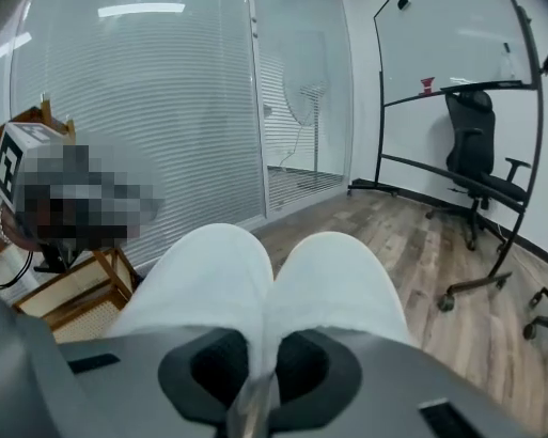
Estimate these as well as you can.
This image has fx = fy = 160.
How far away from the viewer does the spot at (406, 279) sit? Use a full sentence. In this image, the depth of the spot at (406, 279) is roughly 52.3 cm.
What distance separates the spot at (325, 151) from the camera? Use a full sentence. The image puts the spot at (325, 151) at a depth of 118.1 cm.
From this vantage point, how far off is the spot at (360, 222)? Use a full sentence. The distance between the lens and the spot at (360, 222) is 95.8 cm.
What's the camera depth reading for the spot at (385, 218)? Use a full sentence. From the lens, the spot at (385, 218) is about 100.2 cm away.
